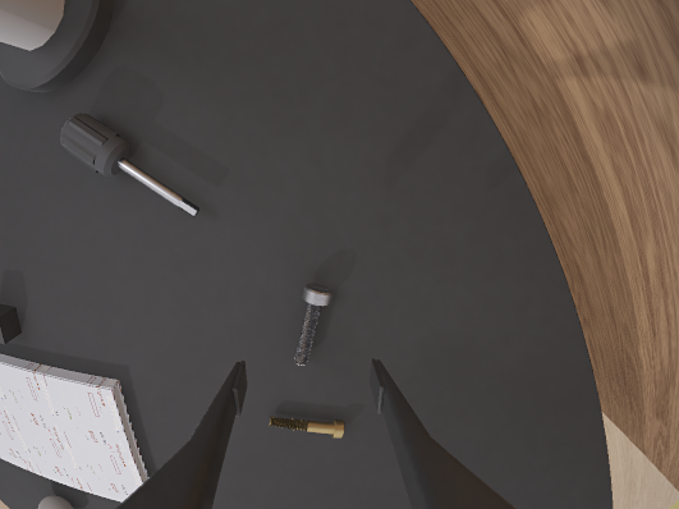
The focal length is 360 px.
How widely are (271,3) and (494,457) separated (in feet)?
1.16

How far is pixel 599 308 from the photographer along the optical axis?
36.8 cm

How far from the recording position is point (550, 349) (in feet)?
0.74

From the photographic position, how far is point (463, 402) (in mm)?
228

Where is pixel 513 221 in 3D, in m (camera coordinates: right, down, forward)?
(0.104, -0.019, 0.198)

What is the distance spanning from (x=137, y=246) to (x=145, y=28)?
12.7 cm

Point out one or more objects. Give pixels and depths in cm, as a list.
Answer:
- book [53, 421]: 19.9 cm
- block [1, 324]: 16.9 cm
- screwdriver [111, 156]: 15.1 cm
- bolt [315, 299]: 18.4 cm

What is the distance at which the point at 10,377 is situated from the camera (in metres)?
0.19

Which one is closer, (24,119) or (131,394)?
(24,119)

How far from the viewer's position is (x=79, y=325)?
0.635ft

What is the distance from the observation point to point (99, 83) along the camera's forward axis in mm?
159

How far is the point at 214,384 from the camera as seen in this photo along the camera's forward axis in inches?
8.25

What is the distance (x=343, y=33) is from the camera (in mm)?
165

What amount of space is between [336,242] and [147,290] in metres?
0.12

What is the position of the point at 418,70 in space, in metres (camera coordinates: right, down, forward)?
(0.044, -0.098, 0.173)

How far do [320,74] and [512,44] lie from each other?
191 millimetres

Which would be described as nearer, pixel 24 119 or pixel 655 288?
pixel 24 119
